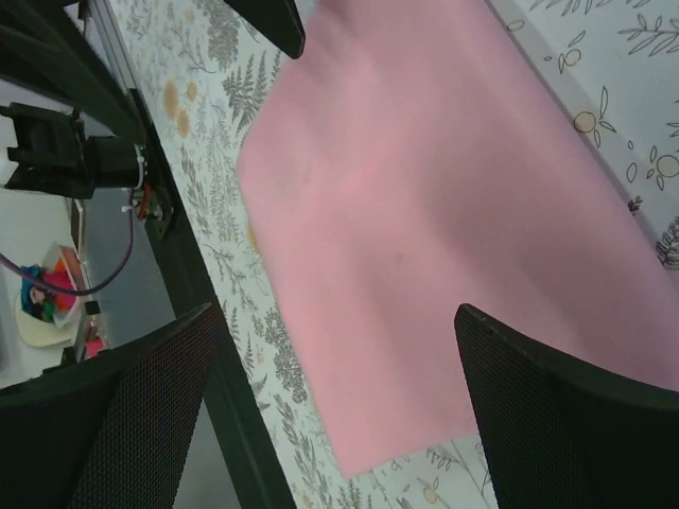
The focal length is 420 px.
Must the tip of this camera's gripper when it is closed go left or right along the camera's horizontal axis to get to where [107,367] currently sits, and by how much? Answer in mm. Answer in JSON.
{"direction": "left", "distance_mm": 48}

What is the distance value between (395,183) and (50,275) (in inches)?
87.16

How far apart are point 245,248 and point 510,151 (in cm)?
25.5

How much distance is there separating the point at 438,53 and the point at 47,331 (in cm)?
237.6

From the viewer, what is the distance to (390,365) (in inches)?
9.01

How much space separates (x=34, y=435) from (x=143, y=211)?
53.0 cm

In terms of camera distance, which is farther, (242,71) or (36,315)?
(36,315)

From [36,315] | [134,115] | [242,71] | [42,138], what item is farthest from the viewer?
[36,315]

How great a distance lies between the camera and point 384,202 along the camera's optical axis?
0.221 m

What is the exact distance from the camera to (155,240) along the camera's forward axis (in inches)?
21.42

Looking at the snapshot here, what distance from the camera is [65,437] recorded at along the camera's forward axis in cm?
6.7

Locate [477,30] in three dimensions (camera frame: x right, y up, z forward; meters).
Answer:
(0.063, 0.104, 0.188)

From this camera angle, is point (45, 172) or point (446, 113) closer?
point (446, 113)

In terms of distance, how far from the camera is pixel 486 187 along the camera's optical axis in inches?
7.20

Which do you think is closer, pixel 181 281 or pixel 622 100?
pixel 622 100

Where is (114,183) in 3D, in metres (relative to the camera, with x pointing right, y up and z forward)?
(-0.270, 0.090, 0.495)

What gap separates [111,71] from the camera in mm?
584

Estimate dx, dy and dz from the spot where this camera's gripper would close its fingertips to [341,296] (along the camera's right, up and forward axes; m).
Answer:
(0.002, -0.003, 0.101)

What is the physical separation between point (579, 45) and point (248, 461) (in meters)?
0.437

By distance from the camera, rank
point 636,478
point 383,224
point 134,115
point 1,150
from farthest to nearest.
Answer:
point 1,150 → point 383,224 → point 134,115 → point 636,478

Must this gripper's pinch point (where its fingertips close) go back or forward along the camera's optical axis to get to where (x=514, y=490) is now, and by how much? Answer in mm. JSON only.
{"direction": "back", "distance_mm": 49}

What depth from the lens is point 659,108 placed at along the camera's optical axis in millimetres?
147

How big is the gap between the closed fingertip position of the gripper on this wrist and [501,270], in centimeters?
8.0

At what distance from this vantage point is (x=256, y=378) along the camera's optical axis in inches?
15.41

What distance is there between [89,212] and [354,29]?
759 mm

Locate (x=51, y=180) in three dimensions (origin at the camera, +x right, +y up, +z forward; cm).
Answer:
(-30.5, 8.3, 43.6)

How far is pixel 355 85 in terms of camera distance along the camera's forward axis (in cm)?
22.9
